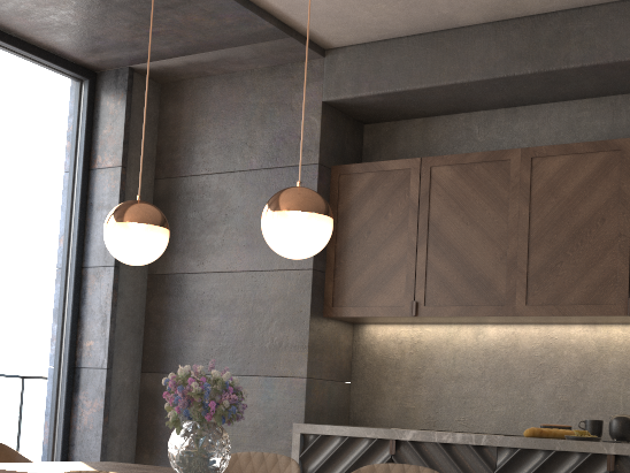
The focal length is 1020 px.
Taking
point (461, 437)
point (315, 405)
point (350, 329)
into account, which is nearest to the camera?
point (461, 437)

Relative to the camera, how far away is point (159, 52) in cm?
590

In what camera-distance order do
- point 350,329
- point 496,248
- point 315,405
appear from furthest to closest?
point 350,329 > point 315,405 > point 496,248

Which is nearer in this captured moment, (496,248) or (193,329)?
(496,248)

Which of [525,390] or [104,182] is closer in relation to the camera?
[525,390]

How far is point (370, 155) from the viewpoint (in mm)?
6133

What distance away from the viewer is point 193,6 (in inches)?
205

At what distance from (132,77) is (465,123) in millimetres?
1998

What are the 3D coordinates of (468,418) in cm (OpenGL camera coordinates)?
(84, -99, -550)

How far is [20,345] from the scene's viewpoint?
18.7ft

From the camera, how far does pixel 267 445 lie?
18.3 ft

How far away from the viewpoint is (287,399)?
219 inches

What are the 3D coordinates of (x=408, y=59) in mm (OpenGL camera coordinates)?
(501, 941, -5539)

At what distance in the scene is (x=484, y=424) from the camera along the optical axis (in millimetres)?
5447

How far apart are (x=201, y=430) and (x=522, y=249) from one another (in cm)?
238

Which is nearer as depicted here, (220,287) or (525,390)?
(525,390)

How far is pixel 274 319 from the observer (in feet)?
18.7

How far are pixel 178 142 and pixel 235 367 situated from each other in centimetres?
147

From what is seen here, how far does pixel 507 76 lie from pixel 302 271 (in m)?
1.50

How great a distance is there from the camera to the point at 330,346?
575 cm

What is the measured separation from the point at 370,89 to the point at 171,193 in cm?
144

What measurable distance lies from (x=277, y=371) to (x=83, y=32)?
2.13 meters

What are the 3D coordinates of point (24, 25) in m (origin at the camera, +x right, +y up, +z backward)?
(-1.57, 1.13, -5.61)
